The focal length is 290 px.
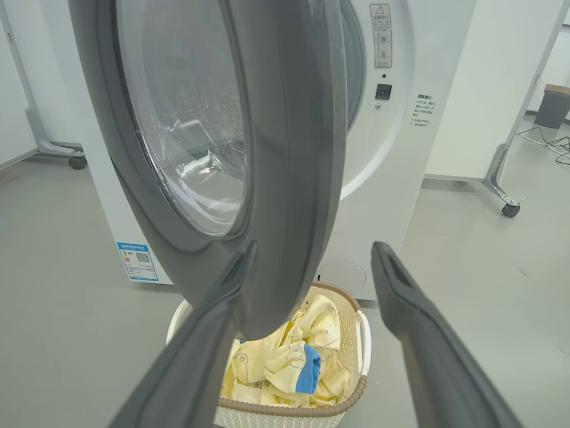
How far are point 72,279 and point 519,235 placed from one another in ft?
4.38

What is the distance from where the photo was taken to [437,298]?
697 millimetres

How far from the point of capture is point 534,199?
1167 mm

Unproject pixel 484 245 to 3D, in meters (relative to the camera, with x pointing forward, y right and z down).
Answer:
(0.889, 0.648, 0.105)

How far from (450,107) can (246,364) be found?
1059 mm

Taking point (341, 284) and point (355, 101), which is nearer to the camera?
point (355, 101)

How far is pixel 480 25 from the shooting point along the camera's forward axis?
861 millimetres

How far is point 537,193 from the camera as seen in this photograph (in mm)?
1218

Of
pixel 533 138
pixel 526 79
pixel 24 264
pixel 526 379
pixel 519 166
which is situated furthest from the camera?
pixel 533 138

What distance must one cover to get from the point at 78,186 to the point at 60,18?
848mm

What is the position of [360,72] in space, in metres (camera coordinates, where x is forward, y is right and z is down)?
(0.416, 0.110, -0.209)

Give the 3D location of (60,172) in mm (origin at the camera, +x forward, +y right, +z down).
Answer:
(1202, -878, -162)

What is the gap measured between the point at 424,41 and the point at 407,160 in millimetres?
173

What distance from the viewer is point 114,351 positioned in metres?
0.58

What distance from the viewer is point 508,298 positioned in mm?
703

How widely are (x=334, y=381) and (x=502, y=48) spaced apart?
1147mm

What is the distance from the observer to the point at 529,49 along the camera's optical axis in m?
0.89

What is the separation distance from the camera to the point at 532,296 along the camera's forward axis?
2.310 feet

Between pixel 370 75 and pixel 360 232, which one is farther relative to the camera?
pixel 360 232

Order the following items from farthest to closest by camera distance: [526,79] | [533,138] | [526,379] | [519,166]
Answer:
[533,138]
[519,166]
[526,79]
[526,379]

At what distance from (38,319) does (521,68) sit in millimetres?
1556

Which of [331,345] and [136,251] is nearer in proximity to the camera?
[331,345]

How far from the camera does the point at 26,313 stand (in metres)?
0.65
